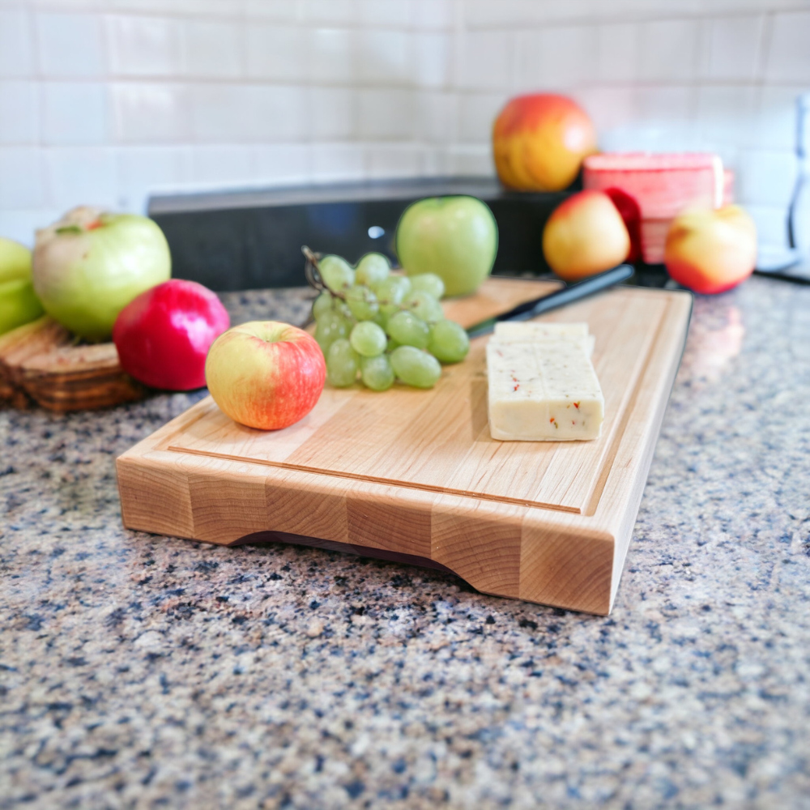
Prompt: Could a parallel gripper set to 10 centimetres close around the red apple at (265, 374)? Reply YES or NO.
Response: YES

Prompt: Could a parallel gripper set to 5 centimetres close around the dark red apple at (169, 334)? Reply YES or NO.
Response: NO

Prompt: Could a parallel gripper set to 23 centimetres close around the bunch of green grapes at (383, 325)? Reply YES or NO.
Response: YES

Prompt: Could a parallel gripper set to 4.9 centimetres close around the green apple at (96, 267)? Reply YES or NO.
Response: NO

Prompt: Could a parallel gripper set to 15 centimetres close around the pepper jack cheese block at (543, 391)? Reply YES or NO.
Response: YES

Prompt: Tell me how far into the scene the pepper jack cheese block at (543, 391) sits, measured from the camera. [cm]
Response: 70.0 centimetres

